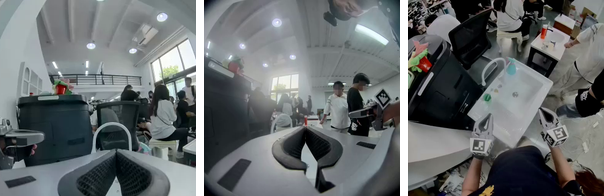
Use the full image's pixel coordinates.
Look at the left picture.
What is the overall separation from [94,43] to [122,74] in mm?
2924

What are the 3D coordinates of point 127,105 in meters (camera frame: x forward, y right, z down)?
(0.894, 0.294, 0.079)

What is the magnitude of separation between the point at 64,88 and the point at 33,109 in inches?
9.72

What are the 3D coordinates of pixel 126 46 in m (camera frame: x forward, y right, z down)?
(5.929, 1.850, -3.740)

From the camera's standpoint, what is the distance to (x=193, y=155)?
433 mm

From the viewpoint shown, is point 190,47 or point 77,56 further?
point 77,56

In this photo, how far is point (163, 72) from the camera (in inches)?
188.79

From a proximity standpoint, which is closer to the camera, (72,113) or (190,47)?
(72,113)

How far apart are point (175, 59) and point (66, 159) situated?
622.2 cm

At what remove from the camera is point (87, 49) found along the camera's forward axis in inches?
238.10

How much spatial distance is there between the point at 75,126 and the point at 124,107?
1.666 feet

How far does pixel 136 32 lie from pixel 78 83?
4919 mm

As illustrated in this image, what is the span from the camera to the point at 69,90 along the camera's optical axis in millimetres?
690

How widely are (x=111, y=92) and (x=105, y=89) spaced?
0.445 meters

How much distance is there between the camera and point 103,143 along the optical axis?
922 millimetres

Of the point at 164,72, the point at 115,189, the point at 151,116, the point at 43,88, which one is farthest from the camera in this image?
the point at 164,72

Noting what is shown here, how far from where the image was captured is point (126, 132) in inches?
17.93

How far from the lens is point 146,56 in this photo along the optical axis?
17.849 ft

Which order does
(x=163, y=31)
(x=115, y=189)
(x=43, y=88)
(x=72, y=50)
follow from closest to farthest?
1. (x=115, y=189)
2. (x=43, y=88)
3. (x=163, y=31)
4. (x=72, y=50)

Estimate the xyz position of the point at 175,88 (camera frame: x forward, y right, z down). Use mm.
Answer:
(4112, 4375, -622)

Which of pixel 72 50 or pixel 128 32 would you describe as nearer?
pixel 128 32

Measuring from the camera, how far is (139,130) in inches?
77.90

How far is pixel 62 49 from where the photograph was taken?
589.8cm
